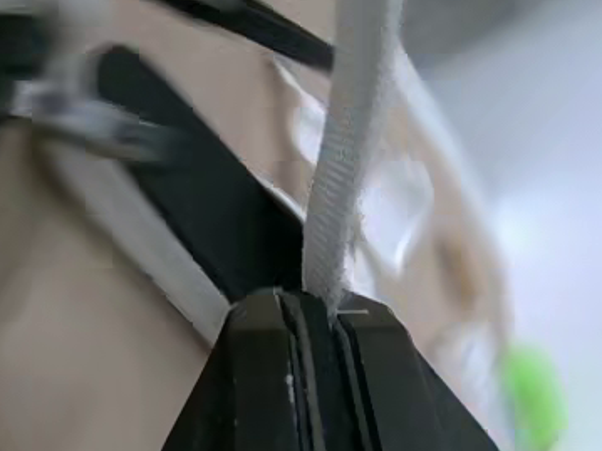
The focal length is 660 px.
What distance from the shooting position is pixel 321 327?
0.08 meters

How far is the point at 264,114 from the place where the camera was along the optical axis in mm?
408

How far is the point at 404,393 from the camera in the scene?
0.217 ft

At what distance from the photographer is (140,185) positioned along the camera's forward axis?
238mm

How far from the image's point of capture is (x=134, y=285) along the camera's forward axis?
0.852ft

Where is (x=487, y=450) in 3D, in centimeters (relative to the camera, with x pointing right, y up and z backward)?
(1.8, -2.2, -6.5)

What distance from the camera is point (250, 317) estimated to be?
77mm

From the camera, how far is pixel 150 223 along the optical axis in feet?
0.80

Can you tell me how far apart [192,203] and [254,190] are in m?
0.05

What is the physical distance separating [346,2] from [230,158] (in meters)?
0.23

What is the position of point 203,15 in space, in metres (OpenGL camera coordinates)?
(-0.020, 0.042, -0.130)

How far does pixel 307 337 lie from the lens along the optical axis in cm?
7.4

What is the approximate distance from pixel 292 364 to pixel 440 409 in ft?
0.05

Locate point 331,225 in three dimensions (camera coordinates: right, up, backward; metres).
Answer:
(0.004, 0.000, -0.084)

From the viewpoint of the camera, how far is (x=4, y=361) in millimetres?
194
